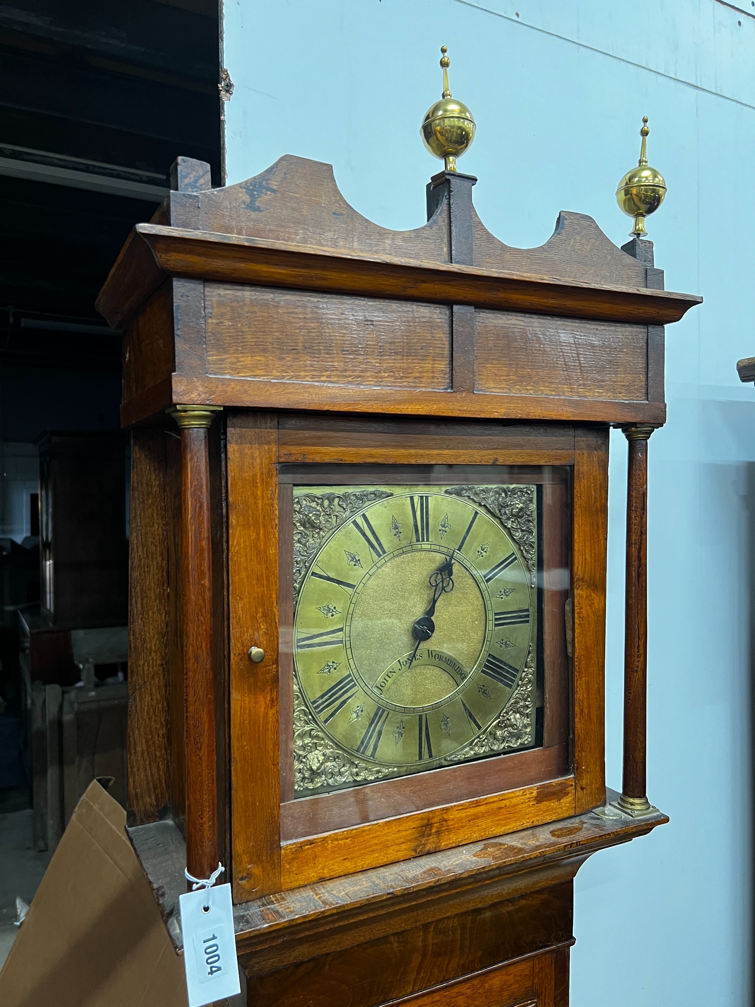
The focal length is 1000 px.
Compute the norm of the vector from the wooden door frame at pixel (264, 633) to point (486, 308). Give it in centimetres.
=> 35.9 centimetres
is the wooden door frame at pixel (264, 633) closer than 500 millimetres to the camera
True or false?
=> False
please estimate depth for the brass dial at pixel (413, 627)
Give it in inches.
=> 36.5 inches
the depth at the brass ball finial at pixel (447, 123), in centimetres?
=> 88.4 centimetres
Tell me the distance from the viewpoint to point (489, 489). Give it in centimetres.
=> 96.6 centimetres
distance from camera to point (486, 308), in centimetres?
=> 92.0 centimetres
